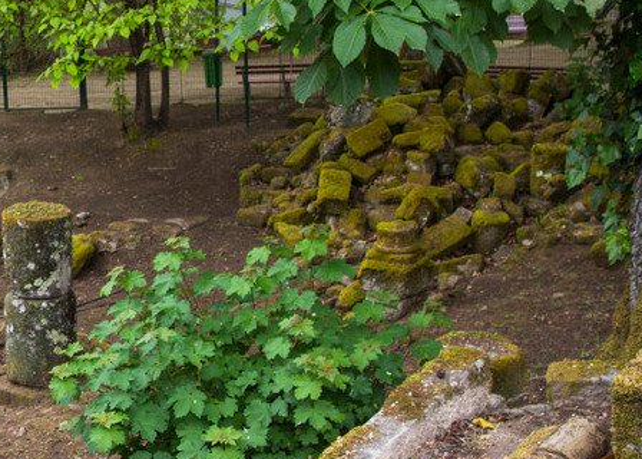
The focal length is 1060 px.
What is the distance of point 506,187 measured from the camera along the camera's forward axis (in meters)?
11.4

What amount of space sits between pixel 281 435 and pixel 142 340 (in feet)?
2.56

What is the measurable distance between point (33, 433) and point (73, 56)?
4.48 m

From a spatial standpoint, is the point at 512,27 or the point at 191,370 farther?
the point at 512,27

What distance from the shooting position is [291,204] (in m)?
12.5

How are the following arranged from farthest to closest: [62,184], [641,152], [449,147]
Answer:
[62,184] → [449,147] → [641,152]

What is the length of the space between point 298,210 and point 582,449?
8126 mm

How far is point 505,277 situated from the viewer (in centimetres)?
1027

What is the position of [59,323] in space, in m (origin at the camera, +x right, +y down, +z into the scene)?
(-2.38, 0.86, 9.57)

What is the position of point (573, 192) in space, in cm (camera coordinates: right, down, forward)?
(257, -38, 1118)

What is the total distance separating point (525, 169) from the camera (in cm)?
1158

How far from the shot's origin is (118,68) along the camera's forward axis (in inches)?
515

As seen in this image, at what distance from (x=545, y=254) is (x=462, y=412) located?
5.82 m

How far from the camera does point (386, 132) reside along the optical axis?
12532mm

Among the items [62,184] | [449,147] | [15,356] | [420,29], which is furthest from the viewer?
[62,184]

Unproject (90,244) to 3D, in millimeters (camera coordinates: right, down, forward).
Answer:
(-2688, 179, 12279)

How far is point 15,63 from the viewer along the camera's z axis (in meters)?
18.1

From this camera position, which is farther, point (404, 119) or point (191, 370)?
point (404, 119)

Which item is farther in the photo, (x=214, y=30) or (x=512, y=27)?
(x=512, y=27)

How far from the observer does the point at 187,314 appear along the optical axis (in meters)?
5.15

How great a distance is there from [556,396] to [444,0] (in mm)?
2046

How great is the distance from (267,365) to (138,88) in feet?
35.9

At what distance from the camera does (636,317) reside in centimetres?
615
